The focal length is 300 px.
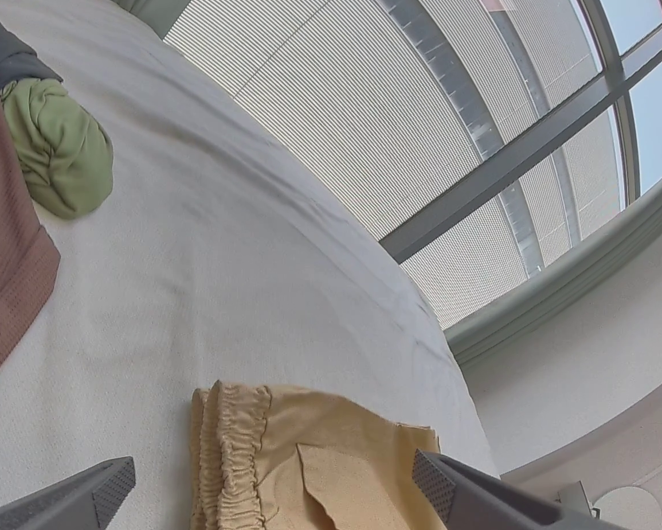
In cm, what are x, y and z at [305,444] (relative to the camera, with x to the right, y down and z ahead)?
(-1.4, 12.4, 18.3)

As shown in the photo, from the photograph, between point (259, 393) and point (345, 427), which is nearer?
point (259, 393)

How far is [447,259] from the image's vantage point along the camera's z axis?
1.586m

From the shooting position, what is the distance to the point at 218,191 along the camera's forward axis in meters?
0.368

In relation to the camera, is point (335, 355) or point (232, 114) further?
point (232, 114)

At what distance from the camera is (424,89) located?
3.839ft

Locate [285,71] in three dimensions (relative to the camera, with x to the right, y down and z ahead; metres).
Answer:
(-0.139, -0.730, 1.025)

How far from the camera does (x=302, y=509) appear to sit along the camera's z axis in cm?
13.5

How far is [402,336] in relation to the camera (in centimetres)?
67.7

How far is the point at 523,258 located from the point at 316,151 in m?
1.329

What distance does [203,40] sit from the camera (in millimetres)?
882

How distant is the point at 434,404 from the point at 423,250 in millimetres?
1028

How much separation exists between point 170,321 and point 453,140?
4.802 ft

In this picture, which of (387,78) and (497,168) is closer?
(387,78)

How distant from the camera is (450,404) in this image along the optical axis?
28.32 inches

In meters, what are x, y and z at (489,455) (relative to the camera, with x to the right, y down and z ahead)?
(0.582, 0.622, 0.863)

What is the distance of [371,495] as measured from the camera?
7.95 inches

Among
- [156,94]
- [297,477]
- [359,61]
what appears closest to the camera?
[297,477]

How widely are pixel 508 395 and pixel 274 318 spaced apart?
1994mm

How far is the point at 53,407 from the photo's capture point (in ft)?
0.300

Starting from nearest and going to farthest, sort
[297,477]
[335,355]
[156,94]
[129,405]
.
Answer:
[129,405], [297,477], [335,355], [156,94]

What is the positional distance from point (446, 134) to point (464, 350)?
128.3cm

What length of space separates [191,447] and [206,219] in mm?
239
